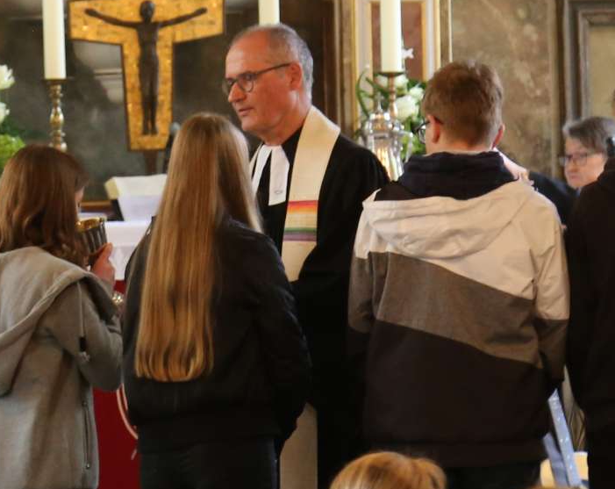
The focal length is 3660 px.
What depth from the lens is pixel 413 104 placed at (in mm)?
11582

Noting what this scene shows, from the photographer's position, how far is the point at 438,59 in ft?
42.3

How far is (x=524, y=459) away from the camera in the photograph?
23.5ft

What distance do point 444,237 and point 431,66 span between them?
568cm

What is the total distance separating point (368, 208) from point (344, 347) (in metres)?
0.68

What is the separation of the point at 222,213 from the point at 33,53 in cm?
609

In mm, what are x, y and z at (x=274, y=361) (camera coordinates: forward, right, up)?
(7415, -68, -236)

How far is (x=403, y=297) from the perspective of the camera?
7.24 meters

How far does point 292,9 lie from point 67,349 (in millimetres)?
5715

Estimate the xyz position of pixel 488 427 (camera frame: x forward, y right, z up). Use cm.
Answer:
(711, 35, -36)

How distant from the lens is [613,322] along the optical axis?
23.4ft

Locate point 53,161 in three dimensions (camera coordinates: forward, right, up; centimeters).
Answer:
(787, -55, 18)

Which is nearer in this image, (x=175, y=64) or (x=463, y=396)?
(x=463, y=396)

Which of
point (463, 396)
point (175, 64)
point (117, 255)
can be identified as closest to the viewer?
point (463, 396)

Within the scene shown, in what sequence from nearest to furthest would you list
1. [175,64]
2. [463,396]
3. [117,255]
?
[463,396]
[117,255]
[175,64]

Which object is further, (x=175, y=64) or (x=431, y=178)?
(x=175, y=64)

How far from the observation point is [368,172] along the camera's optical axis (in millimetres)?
8047

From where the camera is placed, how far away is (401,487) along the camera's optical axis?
205 inches

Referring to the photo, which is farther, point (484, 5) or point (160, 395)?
point (484, 5)

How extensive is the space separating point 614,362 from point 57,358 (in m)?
1.41

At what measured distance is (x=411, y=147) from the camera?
452 inches

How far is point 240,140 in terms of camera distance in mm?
7514

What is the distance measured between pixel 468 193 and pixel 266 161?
1.15 meters
